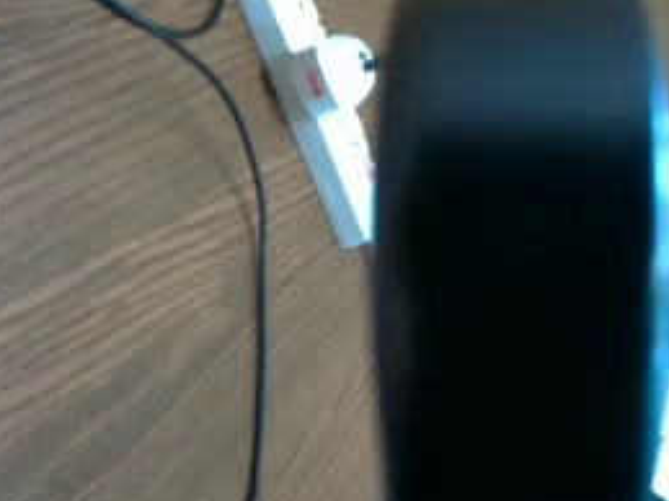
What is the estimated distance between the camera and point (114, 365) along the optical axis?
0.450 metres

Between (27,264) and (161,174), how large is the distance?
4.06 inches

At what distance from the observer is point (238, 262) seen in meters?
0.542

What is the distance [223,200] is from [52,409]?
17.0 centimetres

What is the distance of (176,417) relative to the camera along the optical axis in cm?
47.6

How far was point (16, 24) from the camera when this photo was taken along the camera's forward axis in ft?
1.448

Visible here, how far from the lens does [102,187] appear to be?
0.465 meters

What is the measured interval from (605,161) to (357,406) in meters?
0.585

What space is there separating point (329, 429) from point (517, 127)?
0.553 m

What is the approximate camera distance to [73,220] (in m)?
0.446

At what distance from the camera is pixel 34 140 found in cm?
43.7

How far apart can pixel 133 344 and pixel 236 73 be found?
204 mm

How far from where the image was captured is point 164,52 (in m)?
0.524

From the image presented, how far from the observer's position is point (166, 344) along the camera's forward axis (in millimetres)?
481

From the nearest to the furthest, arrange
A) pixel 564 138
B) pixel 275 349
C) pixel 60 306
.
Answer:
pixel 564 138, pixel 60 306, pixel 275 349

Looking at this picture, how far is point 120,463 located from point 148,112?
19.0cm

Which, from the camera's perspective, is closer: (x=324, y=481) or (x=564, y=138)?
(x=564, y=138)

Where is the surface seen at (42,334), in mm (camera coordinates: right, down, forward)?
(-127, 36, 421)

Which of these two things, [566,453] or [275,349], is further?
[275,349]

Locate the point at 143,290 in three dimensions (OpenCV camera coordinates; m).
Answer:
(-0.096, 0.019, 0.475)

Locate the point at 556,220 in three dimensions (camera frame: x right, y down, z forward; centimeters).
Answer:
(1.2, -0.2, 4.4)

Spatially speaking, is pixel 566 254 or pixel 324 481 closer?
pixel 566 254

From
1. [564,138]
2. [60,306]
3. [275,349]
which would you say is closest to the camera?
[564,138]
